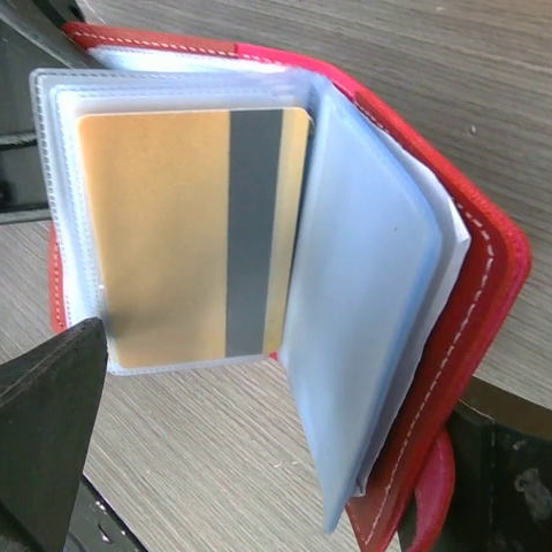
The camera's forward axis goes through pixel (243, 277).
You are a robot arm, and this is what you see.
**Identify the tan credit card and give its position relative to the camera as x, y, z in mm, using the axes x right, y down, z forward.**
-11, -24, 116

